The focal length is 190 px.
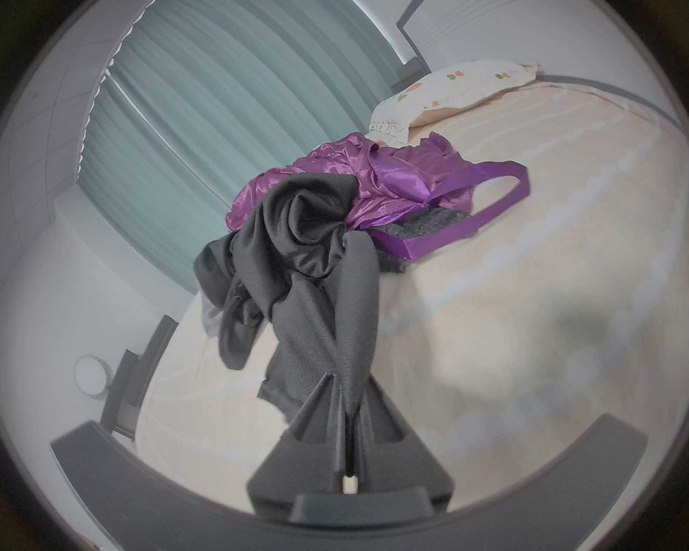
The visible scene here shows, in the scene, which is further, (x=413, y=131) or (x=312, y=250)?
(x=413, y=131)

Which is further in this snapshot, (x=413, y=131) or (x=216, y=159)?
(x=216, y=159)

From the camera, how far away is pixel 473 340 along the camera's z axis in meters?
0.078

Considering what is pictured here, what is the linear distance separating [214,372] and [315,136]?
140.1cm

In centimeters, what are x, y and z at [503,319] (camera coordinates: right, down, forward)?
(7.9, 2.2, 7.4)

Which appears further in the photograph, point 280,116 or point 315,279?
point 280,116

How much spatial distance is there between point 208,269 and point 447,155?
0.322 meters

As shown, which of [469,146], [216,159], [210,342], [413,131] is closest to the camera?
[469,146]

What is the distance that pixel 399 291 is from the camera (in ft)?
0.418

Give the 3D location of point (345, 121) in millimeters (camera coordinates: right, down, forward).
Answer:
(8, -1036, 1028)

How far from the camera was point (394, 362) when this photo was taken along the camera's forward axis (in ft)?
0.321

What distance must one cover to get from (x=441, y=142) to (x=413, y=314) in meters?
0.235

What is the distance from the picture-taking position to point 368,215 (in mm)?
193

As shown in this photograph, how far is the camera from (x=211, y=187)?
1265 millimetres

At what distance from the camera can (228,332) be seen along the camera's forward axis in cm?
19.5

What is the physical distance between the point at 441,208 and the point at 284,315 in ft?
0.515

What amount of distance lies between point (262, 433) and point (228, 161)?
5.441ft

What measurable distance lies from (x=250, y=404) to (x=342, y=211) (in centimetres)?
21.5

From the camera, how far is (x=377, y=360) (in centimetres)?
10.5

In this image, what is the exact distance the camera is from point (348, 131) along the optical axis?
1068mm

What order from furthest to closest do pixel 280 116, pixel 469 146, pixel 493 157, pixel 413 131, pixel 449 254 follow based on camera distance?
pixel 280 116
pixel 413 131
pixel 469 146
pixel 493 157
pixel 449 254

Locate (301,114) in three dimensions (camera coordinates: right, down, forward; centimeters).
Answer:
(-28.4, -107.1, 97.9)

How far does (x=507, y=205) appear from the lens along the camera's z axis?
10.3 cm
